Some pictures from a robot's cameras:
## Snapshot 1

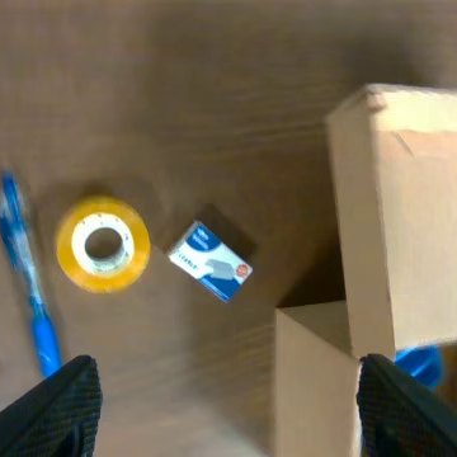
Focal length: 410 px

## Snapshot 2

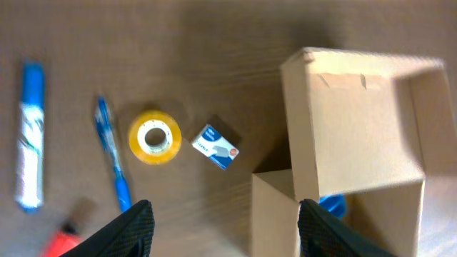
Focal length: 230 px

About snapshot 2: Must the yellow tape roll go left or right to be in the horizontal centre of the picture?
right
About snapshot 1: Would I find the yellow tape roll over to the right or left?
left
